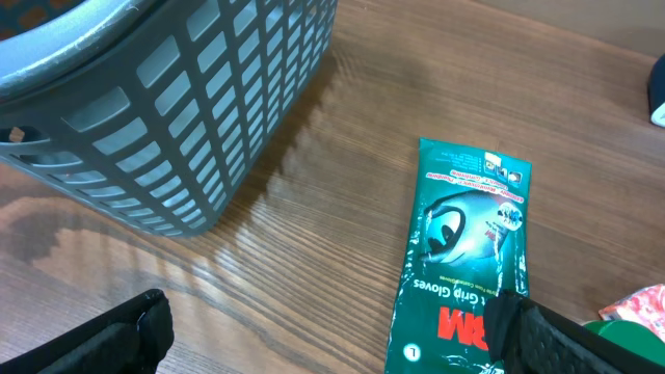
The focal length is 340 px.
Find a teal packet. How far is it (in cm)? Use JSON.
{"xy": [464, 260], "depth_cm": 35.4}
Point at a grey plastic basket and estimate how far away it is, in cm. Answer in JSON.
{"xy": [139, 128], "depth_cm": 17.1}
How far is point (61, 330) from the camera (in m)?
0.318
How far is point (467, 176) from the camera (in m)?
0.394
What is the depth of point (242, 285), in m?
0.346
